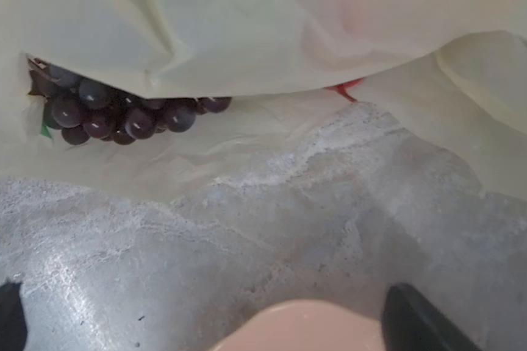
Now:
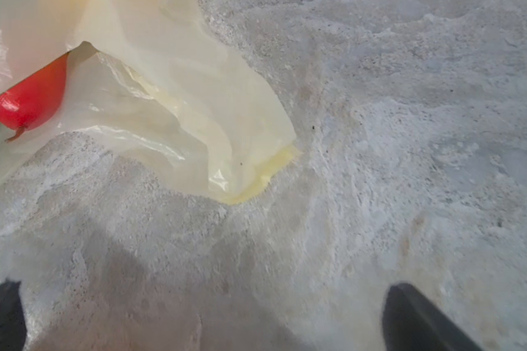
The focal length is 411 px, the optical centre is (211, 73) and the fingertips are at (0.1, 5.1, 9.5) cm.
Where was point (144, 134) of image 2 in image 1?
[452, 124]
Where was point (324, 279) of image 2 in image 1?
out of view
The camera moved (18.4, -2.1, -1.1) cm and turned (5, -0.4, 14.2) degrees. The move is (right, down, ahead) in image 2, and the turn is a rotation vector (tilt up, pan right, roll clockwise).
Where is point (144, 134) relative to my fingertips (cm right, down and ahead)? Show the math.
In image 1: (452, 124)
Lens distortion: small
Without the rotation = (452, 124) rotated by (-5, 0.4, -14.2) degrees = (468, 99)
Disparity in x = 468 − 144 = 324 px
Pixels from centre = 468 − 211 = 257 px
Depth = (focal length × move right − pixels from centre × move ahead) / disparity = (411 × 18.4 − 257 × (-1.1)) / 324 = (7562.4 − (-282.7)) / 324 = 7845.1 / 324 = 24.2 cm
Right of the camera ≈ -3.9 cm
Down from the camera ≈ 3.4 cm
From the fingertips = (right, down, depth) − fingertips = (-3.9, 3.4, 24.2) − (0.1, 5.1, 9.5) = (-4.0, -1.7, 14.7) cm
Between the fingers? no
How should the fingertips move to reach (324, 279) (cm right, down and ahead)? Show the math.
In image 1: out of view, so can't triangulate
Depth ≈ 21.0 cm
Right of the camera ≈ 5.8 cm
Down from the camera ≈ 9.9 cm
From the fingertips = (right, down, depth) − fingertips = (5.8, 9.9, 21.0) − (0.1, 5.1, 9.5) = (5.7, 4.8, 11.5) cm
Between the fingers? no
